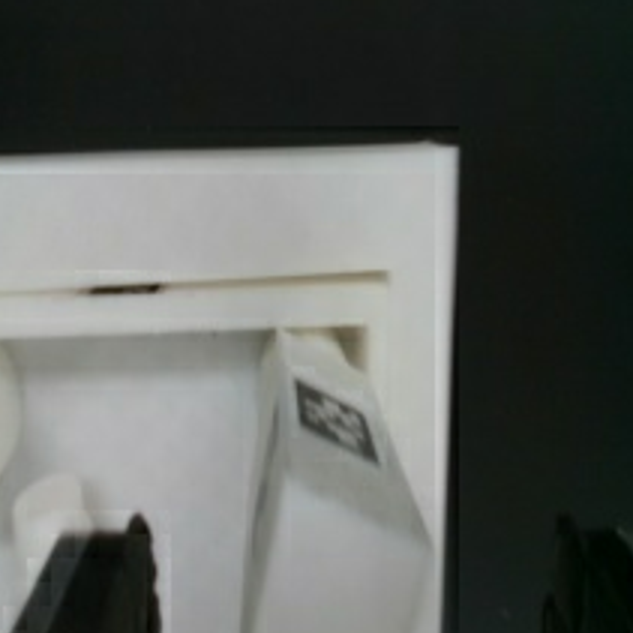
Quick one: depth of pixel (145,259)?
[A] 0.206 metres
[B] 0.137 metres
[B] 0.137 metres
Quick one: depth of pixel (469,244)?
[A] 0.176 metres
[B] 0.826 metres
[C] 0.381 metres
[A] 0.176 metres
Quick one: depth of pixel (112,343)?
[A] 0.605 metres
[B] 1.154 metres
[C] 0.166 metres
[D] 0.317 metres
[C] 0.166 metres
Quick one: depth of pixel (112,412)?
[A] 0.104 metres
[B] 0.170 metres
[B] 0.170 metres
